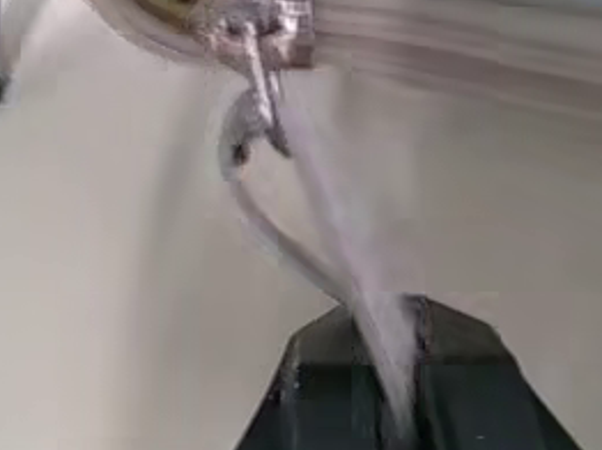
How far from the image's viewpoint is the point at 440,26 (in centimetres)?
8.6

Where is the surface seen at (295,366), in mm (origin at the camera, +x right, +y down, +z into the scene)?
(0, 12, 74)

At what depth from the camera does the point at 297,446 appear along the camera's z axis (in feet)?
0.216

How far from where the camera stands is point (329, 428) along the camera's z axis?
6.7 centimetres

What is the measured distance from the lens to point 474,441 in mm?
65

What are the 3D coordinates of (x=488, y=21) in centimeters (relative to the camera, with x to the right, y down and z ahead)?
(1.7, -1.9, 8.4)

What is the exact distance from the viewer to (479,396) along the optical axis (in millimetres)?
68

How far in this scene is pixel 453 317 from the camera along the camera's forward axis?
78 millimetres

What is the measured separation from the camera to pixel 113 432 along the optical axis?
0.491 feet

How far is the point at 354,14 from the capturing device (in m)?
0.090

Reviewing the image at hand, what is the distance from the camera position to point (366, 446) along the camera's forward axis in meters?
0.066

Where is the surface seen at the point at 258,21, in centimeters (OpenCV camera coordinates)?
(-0.4, -2.0, 9.0)
